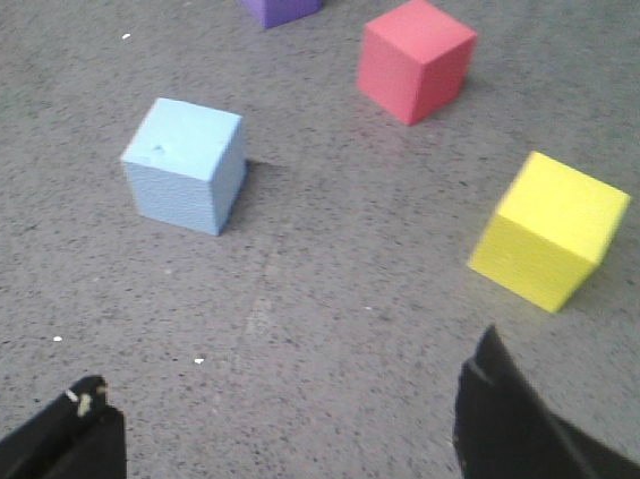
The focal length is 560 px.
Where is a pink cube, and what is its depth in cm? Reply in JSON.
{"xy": [417, 48], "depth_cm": 41.3}
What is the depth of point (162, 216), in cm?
39.2
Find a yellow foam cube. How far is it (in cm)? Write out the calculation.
Position in the image: (553, 225)
Edges: (517, 294), (580, 172)
Apparent size = √((580 - 517)² + (294 - 172)²) = 137 px
Actual size ≈ 8.4 cm
Depth = focal length · actual size / apparent size = 560 · 8.4 / 137 = 34.3 cm
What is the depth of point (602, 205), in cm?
33.4
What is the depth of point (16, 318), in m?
0.355
